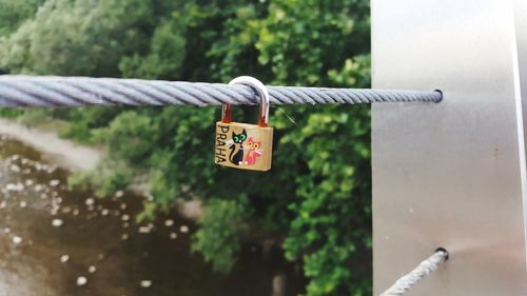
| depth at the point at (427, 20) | 61.5 cm. |
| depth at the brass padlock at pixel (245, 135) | 46.3 cm. |
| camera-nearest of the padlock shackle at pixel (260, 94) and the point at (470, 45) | The padlock shackle at pixel (260, 94). |
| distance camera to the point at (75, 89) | 35.4 cm. |
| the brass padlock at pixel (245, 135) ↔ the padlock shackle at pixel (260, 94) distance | 4.5 cm. |
